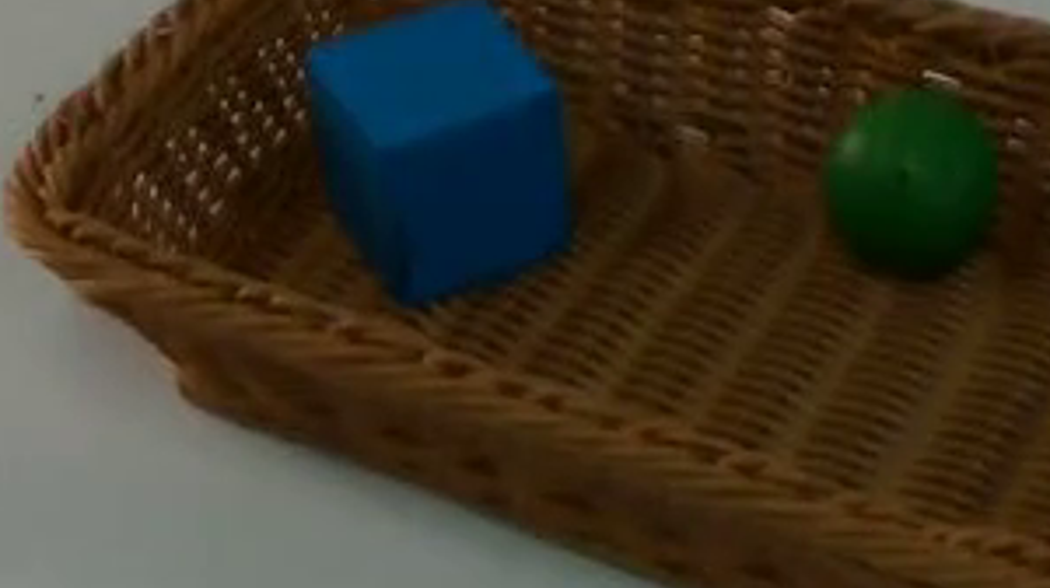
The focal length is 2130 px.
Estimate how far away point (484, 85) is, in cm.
52.3
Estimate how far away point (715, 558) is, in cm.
47.7
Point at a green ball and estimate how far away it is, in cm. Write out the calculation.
Location: (915, 155)
Edges: (849, 247), (978, 118)
Span in pixels = √((978 - 849)² + (247 - 118)²) = 182 px
Real span ≈ 4.4 cm
Depth = focal length · real span / span in pixels = 2130 · 4.4 / 182 = 51.5 cm
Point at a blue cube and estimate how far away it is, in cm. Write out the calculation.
Location: (439, 120)
Edges: (407, 14), (483, 284)
Span in pixels = √((483 - 407)² + (284 - 14)²) = 280 px
Real span ≈ 7.0 cm
Depth = focal length · real span / span in pixels = 2130 · 7.0 / 280 = 53.2 cm
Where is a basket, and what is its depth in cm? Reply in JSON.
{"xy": [967, 467], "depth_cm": 50.5}
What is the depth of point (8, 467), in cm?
53.6
